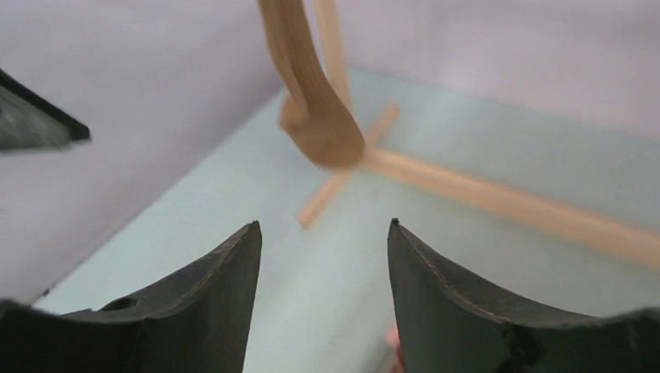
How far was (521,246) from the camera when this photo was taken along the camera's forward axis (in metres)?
0.448

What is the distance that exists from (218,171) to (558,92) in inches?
21.80

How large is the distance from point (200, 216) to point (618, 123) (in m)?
0.638

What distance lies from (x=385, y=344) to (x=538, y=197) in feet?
0.826

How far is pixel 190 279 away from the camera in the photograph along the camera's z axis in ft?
0.290

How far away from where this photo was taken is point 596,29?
0.482 meters

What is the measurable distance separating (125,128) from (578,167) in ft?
2.253

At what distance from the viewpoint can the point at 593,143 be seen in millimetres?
533

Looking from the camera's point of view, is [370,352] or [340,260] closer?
[370,352]

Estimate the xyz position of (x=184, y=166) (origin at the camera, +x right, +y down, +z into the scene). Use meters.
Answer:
(-0.284, -0.039, 0.729)

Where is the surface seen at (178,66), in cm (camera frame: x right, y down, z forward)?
(-26.4, -20.8, 64.9)

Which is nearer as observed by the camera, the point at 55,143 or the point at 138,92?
the point at 55,143

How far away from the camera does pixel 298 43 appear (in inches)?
13.57

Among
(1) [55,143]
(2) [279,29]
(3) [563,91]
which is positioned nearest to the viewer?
(1) [55,143]

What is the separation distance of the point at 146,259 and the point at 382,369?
372mm

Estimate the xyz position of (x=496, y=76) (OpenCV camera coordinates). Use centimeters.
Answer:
(26.8, -17.8, 60.6)

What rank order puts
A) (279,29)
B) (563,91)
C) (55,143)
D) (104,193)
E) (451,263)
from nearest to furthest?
(451,263), (55,143), (279,29), (563,91), (104,193)

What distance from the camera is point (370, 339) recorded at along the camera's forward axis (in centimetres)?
41.0

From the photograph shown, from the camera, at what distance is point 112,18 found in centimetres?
54.5

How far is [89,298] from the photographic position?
1.708 ft

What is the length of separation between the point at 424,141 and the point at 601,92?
0.251 metres

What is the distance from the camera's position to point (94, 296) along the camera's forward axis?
1.707 ft

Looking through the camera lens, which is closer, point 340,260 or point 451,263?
point 451,263
